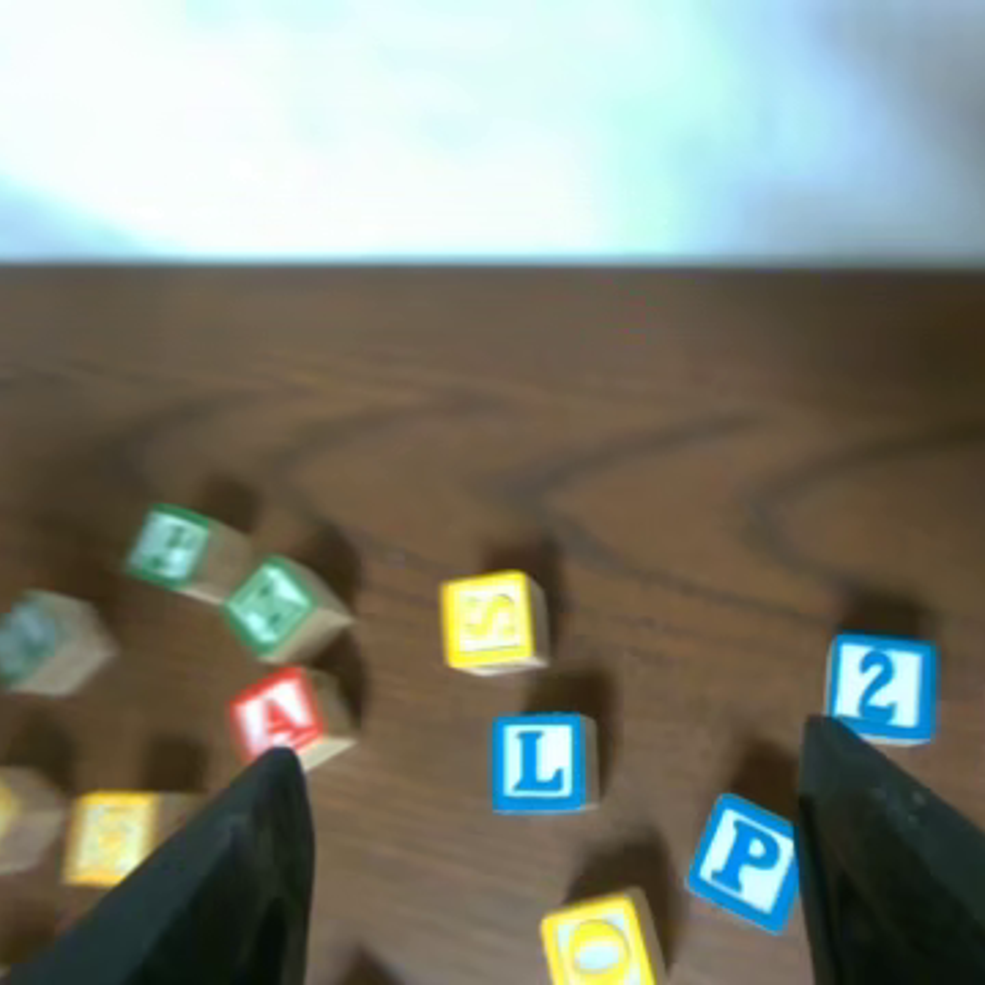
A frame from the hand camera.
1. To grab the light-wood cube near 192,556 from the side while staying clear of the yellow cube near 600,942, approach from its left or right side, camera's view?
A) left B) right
A
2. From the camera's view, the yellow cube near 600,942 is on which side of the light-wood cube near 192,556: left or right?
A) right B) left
A
